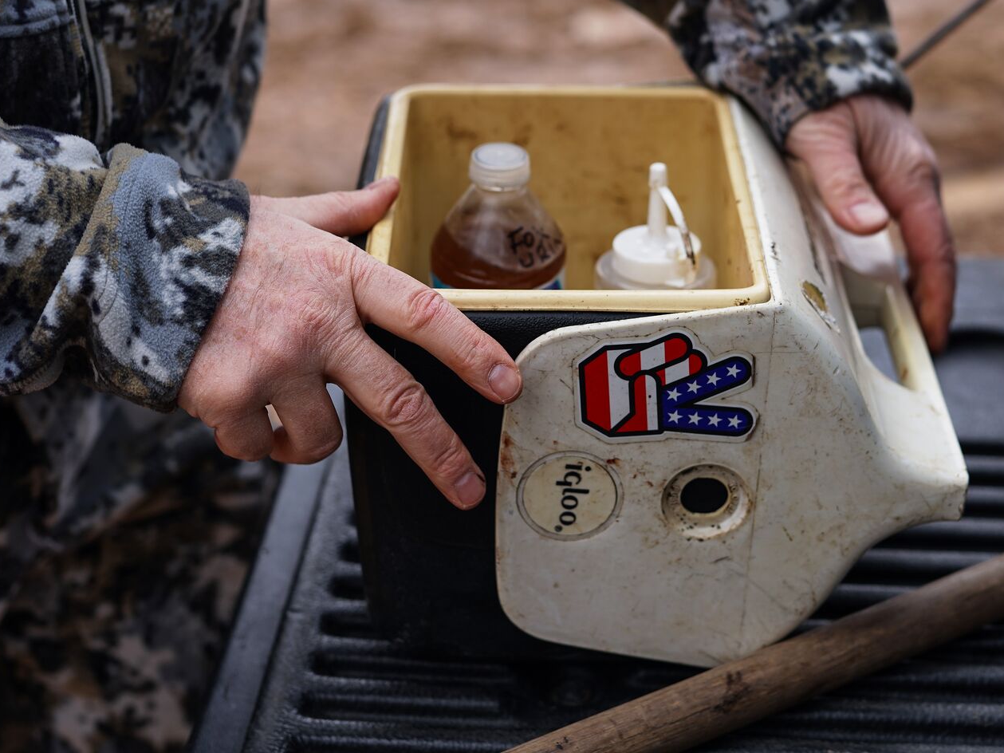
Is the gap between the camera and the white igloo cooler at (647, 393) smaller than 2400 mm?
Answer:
yes
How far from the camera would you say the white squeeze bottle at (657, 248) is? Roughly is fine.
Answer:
From the lens, the white squeeze bottle at (657, 248) is about 1120 mm away.
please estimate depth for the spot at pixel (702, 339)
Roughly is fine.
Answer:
Seen from the camera, the spot at pixel (702, 339) lies at a depth of 990 mm.
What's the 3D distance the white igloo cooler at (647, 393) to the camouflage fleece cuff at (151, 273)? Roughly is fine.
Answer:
A straight line from the white igloo cooler at (647, 393) to the camouflage fleece cuff at (151, 273) would be 228 mm long.
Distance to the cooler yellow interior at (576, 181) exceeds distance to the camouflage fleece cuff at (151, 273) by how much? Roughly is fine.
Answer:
The depth gap between the camouflage fleece cuff at (151, 273) and the farther cooler yellow interior at (576, 181) is 260 mm.
